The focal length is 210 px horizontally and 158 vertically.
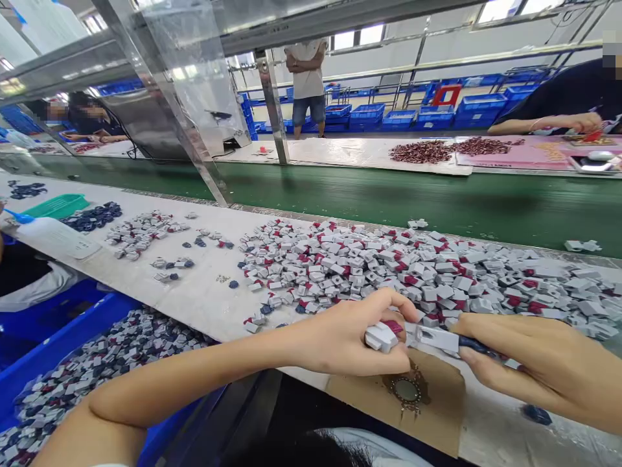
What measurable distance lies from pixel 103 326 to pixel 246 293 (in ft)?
1.826

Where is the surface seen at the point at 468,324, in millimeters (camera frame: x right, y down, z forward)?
(112, 88, 161)

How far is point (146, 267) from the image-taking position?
1.579 feet

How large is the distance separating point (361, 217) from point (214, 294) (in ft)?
1.463

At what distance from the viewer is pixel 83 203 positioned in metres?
0.764

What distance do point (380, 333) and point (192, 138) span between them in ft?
1.996

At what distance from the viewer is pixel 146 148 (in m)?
1.161

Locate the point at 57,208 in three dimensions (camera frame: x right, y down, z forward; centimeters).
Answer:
(-97.8, -13.0, 68.0)

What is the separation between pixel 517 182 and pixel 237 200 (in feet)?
2.866

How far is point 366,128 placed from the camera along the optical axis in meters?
3.255

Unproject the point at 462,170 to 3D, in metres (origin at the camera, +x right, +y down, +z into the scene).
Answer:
(0.503, -0.282, 0.763)

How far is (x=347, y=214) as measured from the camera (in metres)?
0.606

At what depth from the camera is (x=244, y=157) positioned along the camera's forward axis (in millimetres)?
1065

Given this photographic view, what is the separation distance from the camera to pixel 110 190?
2.896 ft

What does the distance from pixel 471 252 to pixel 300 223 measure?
0.352 m

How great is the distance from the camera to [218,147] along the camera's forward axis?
1107 mm

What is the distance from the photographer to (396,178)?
30.13 inches
